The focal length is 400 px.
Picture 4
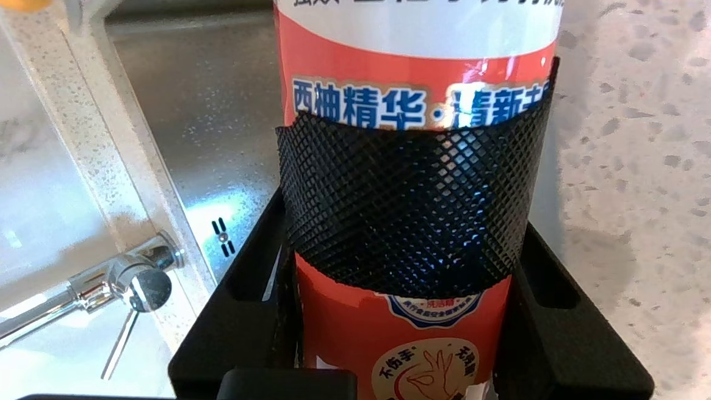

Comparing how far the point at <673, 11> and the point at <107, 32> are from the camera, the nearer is the point at <673, 11>.
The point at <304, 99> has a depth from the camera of 0.076m.
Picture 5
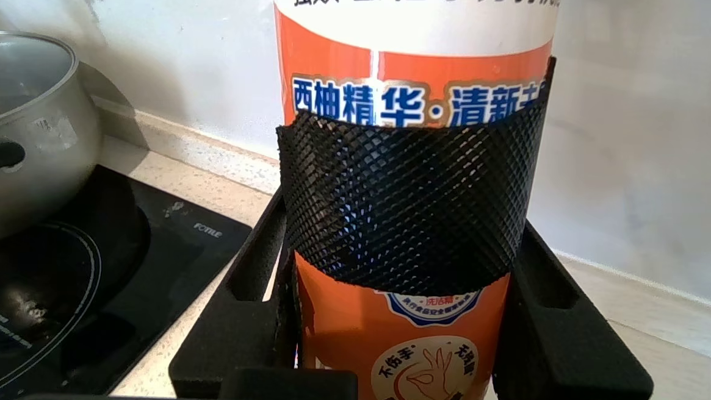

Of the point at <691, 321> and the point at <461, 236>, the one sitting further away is the point at <691, 321>.
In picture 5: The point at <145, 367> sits 0.275m from the camera.
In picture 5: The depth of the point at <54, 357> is 0.276m.
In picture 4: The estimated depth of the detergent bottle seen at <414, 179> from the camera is 0.072m.
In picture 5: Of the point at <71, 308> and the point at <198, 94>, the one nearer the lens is the point at <71, 308>.
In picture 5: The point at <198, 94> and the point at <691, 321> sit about 0.502m from each other.
